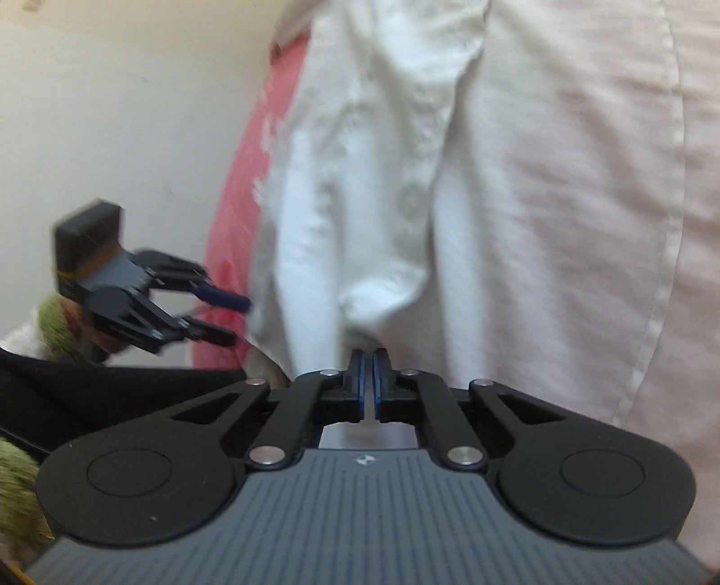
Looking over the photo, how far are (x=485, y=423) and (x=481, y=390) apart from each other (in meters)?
0.01

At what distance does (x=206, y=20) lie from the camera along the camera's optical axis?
899mm

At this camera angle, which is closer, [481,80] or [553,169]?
[553,169]

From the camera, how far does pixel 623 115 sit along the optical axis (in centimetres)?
10.6

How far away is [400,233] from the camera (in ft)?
0.65

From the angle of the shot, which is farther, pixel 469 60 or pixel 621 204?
pixel 469 60

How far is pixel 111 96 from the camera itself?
30.47 inches

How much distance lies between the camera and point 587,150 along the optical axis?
122 mm

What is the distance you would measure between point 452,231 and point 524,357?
0.246 ft

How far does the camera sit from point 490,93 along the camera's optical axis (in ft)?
0.54

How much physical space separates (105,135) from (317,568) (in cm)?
127.1

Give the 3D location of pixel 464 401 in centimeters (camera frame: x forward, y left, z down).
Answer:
(8.7, -2.8, 3.2)

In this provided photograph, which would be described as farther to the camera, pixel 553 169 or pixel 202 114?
pixel 202 114

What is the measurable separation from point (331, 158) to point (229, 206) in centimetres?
23.8

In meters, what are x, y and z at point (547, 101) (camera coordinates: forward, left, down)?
(0.137, -0.095, -0.094)

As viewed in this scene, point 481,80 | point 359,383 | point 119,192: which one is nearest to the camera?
point 359,383

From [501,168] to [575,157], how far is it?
0.04 metres

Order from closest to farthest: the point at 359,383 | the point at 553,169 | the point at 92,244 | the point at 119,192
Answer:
the point at 359,383 → the point at 553,169 → the point at 92,244 → the point at 119,192

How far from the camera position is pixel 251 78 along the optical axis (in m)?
1.09

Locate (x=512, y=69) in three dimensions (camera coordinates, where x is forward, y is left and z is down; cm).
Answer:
(15.3, -8.6, -12.3)

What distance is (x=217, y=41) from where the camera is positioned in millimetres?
958

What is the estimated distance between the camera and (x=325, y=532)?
0.123 ft

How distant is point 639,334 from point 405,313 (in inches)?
4.83
